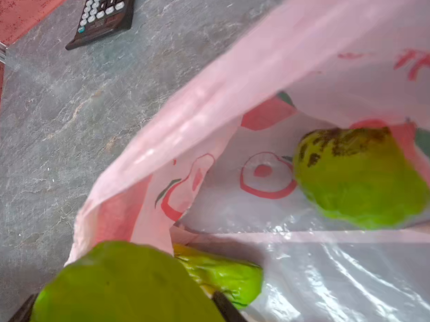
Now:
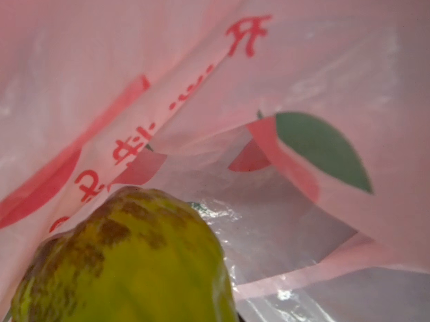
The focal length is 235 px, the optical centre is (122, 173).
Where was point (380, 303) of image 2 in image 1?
out of view
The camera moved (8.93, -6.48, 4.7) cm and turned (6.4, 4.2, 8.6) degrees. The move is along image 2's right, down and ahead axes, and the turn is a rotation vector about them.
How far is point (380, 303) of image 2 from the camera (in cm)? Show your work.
Match in image 1: out of view, so can't triangulate
Depth by eye: about 13.2 cm
